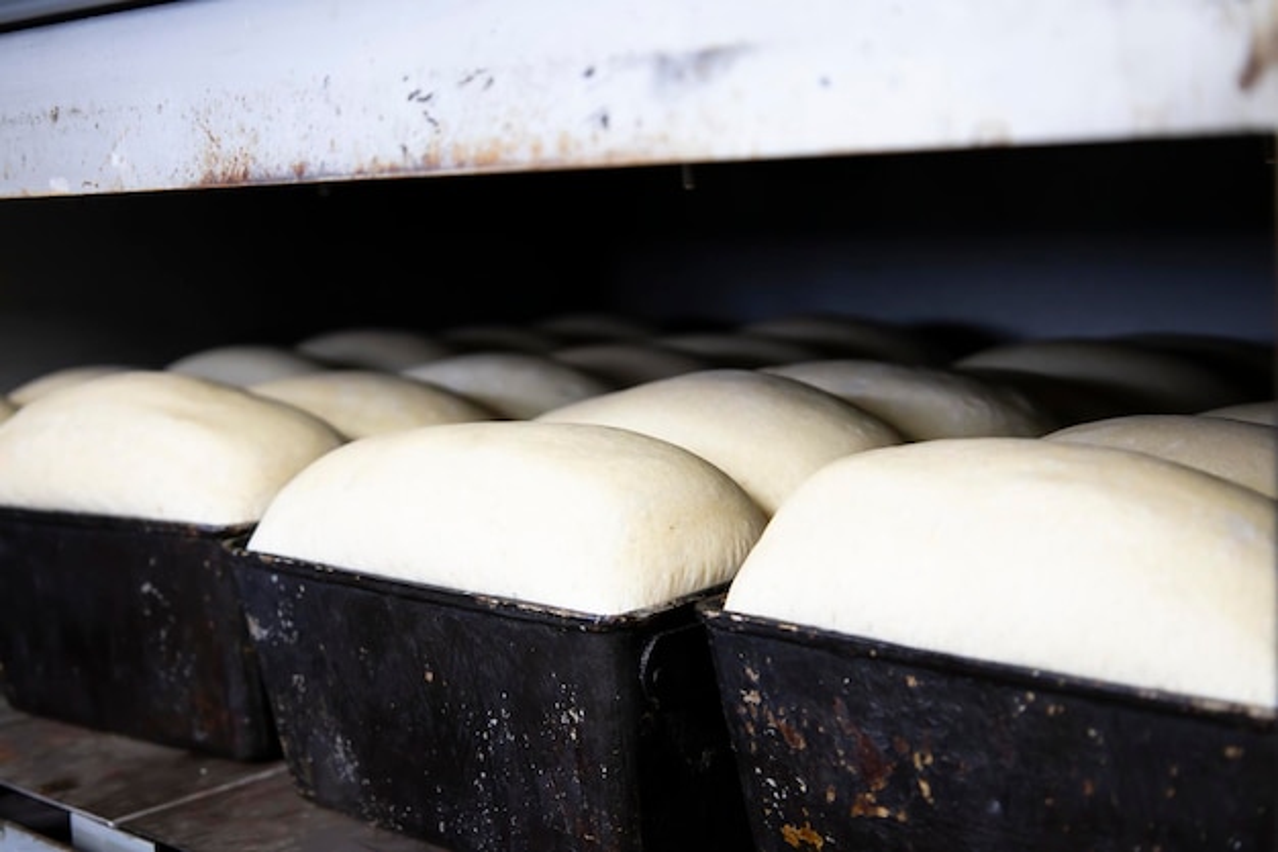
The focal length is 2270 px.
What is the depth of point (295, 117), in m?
0.89
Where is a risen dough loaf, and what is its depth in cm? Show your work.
Pixel: (1031, 564)
Edge pixels: (766, 532), (1276, 589)
Apparent span = √((1276 - 766)² + (589 - 532)²) = 513 px
Actual span ≈ 18.0 cm
Distance = focal length × actual span / apparent span = 2270 × 18.0 / 513 = 79.6 cm
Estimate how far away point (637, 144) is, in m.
0.76
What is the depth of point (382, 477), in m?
1.00
